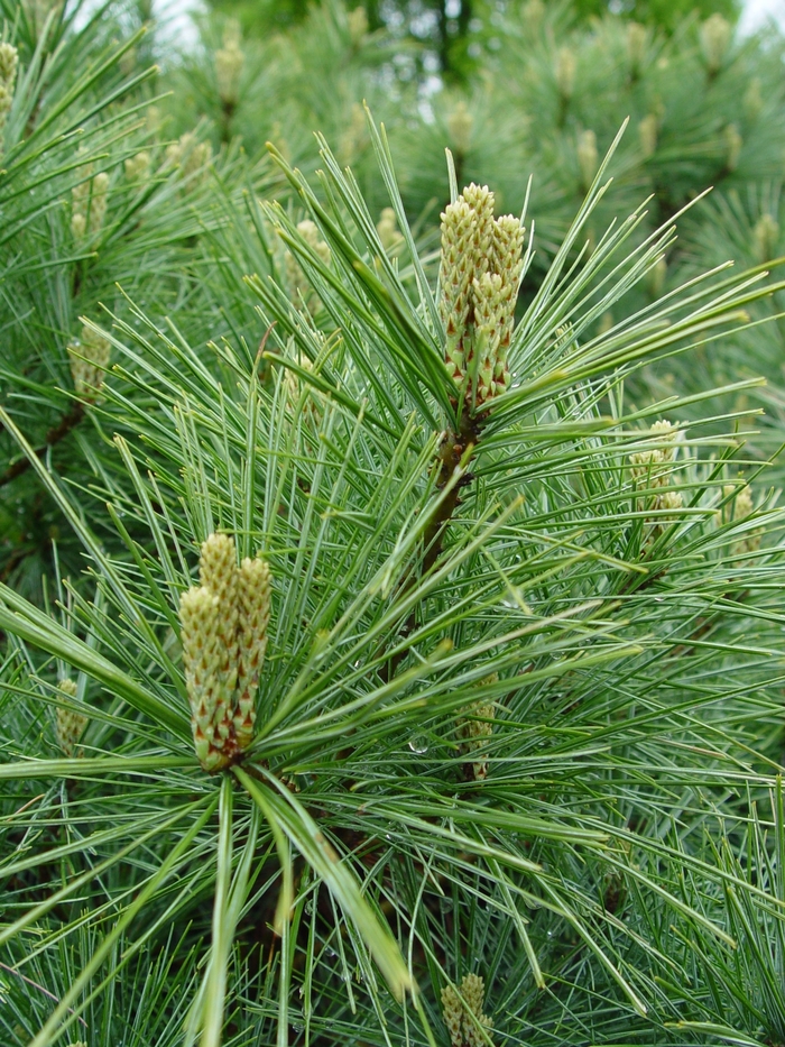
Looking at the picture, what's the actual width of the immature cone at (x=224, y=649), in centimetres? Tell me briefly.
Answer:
About 1.8cm.
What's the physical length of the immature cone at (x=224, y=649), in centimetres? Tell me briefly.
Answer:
Roughly 5.4cm at its longest.
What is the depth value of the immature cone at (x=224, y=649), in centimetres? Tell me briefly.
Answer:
That's 33.0cm.
